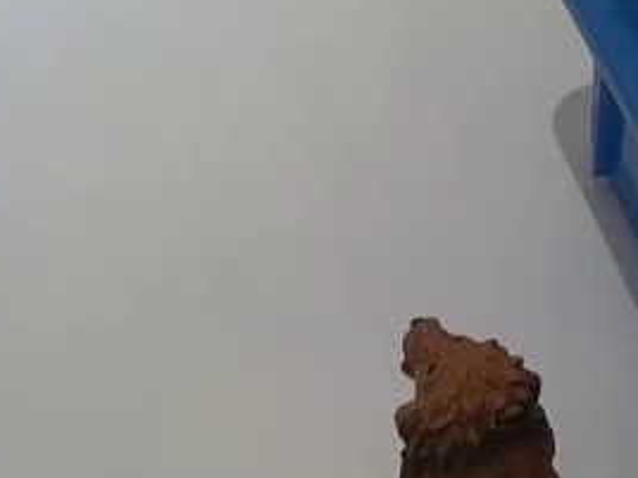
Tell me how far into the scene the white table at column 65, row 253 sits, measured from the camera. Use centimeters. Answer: Around 28.4 cm.
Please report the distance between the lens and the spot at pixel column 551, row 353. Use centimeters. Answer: I'd estimate 24.3 cm.
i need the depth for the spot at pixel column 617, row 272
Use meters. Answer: I'd say 0.251 m.
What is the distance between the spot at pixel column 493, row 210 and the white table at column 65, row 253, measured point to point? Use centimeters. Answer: It's about 12.4 cm.
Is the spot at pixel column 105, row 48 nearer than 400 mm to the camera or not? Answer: Yes
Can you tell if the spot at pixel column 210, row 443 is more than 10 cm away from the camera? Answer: Yes
